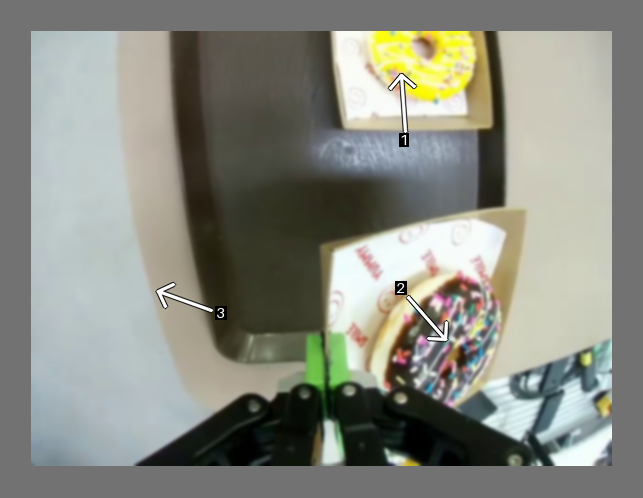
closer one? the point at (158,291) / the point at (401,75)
The point at (401,75)
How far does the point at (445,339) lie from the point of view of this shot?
16.8cm
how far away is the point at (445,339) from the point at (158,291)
28.1cm
